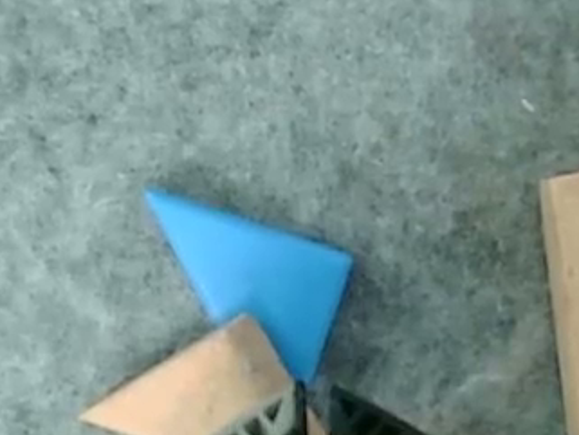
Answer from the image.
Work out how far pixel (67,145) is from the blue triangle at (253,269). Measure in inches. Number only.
1.5
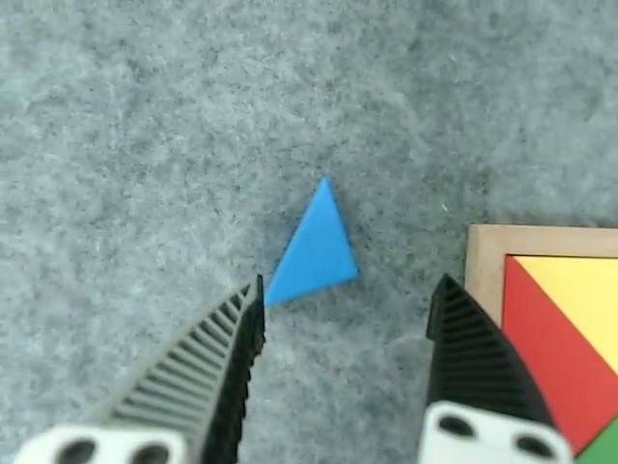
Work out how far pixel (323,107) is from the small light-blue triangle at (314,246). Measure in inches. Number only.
1.9
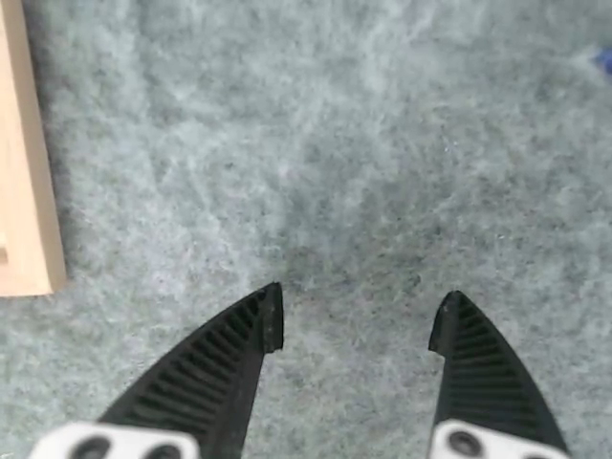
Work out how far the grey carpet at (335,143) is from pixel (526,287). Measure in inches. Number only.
2.8
